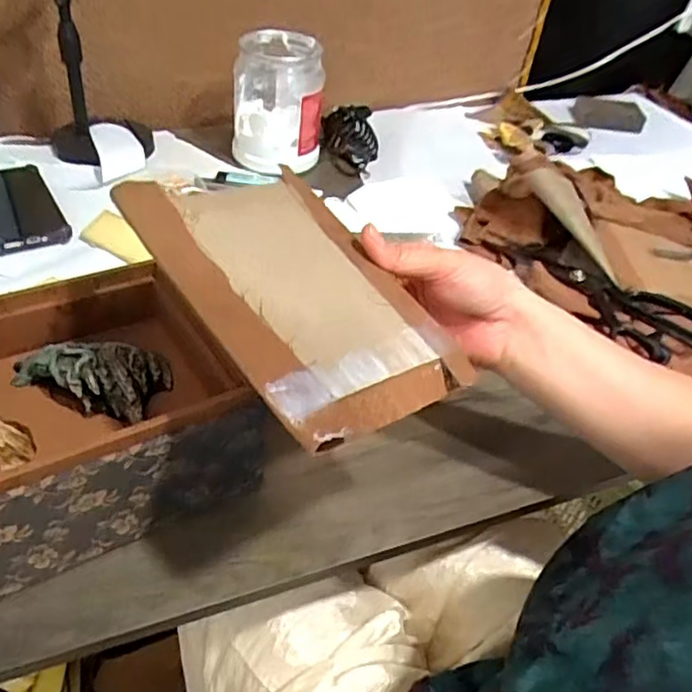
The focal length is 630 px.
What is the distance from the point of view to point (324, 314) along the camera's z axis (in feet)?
1.157

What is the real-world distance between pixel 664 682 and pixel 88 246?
1.978 ft

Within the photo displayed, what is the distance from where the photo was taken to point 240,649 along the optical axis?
47.3cm

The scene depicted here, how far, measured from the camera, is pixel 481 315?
0.414 metres

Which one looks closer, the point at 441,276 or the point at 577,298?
the point at 441,276

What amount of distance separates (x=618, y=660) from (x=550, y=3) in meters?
0.967

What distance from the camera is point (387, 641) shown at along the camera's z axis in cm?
47.4

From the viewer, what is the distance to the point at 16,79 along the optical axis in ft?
2.790

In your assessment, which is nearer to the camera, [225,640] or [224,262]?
[224,262]

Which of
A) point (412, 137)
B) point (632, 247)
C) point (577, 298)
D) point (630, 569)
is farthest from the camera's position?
point (412, 137)

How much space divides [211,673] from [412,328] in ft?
1.116

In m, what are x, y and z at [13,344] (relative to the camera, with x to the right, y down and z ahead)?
(-0.242, -0.001, 0.444)

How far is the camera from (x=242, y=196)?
1.316ft

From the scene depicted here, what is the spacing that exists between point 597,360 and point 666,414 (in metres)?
0.059

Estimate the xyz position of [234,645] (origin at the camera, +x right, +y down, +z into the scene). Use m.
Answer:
(-0.088, 0.235, 0.477)

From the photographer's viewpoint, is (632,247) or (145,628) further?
(632,247)

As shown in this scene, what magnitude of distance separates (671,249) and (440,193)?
27.3 cm

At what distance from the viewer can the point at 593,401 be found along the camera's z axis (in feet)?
1.423

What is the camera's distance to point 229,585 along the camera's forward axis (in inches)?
15.34

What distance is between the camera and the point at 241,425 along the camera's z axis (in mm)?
394

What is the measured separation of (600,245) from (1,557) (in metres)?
0.642

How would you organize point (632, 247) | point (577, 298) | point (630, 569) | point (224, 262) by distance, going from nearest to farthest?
1. point (630, 569)
2. point (224, 262)
3. point (577, 298)
4. point (632, 247)

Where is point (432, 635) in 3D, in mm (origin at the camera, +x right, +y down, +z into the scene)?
(73, 245, 526)
